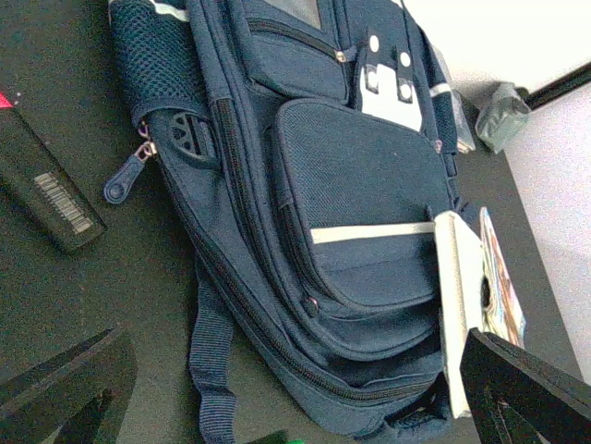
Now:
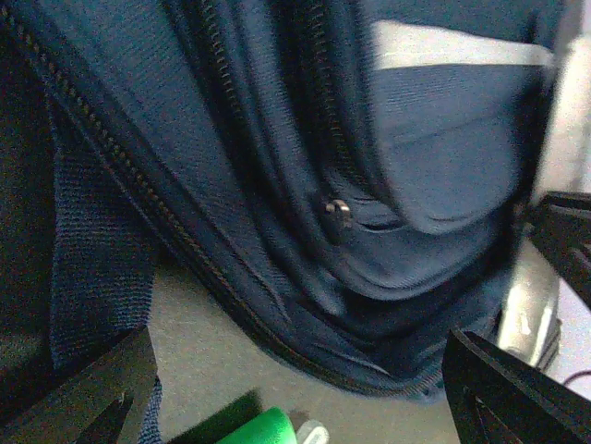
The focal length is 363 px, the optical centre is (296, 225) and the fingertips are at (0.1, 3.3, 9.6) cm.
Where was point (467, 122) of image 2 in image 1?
[377, 262]
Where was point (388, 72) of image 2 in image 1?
[318, 244]
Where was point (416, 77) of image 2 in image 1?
[334, 245]
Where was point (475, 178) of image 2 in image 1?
[393, 287]
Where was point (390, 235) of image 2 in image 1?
[347, 322]
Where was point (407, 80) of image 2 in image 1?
[328, 246]
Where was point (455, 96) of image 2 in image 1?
[360, 251]
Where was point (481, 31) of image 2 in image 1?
[377, 222]
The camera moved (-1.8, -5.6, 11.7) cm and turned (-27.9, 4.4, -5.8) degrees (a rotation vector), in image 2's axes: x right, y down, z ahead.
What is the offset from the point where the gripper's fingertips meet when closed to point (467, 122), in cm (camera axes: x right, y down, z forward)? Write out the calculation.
Same point in image 1: (377, 262)
Lens distortion: small
Without the rotation = (377, 262) rotated by (27.9, -4.4, 5.8) degrees = (357, 86)
Parallax in x = 357 − 467 = -110 px
Pixels from centre = 357 − 296 = 61 px
Depth = (focal length × move right − pixels from centre × move ahead) ÷ parallax = (363 × (-1.8) − 61 × 11.7) ÷ (-110) = (-653.4 − 713.7) ÷ (-110) = -1367.1 ÷ (-110) = 12.4 cm
Right of the camera = (x − centre x) × depth ÷ focal length = (467 − 296) × 12.4 ÷ 363 = 5.8 cm
Down from the camera = (y − centre y) × depth ÷ focal length = (122 − 225) × 12.4 ÷ 363 = -3.5 cm
From the fingertips = (right, down, depth) − fingertips = (5.8, -3.5, 12.4) − (0.1, 3.3, 9.6) = (5.7, -6.8, 2.8) cm
Between the fingers? no
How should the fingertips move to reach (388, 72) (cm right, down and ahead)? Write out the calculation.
Same point in image 1: (318, 244)
Lens distortion: small
Without the rotation = (318, 244) rotated by (27.9, -4.4, 5.8) degrees = (298, 58)
Parallax in x = 298 − 388 = -90 px
Pixels from centre = 298 − 296 = 2 px
Depth = (focal length × move right − pixels from centre × move ahead) ÷ parallax = (363 × (-1.8) − 2 × 11.7) ÷ (-90) = (-653.4 − 23.4) ÷ (-90) = -676.8 ÷ (-90) = 7.5 cm
Right of the camera = (x − centre x) × depth ÷ focal length = (388 − 296) × 7.5 ÷ 363 = 1.9 cm
Down from the camera = (y − centre y) × depth ÷ focal length = (72 − 225) × 7.5 ÷ 363 = -3.2 cm
From the fingertips = (right, down, depth) − fingertips = (1.9, -3.2, 7.5) − (0.1, 3.3, 9.6) = (1.8, -6.5, -2.1) cm
Between the fingers? no
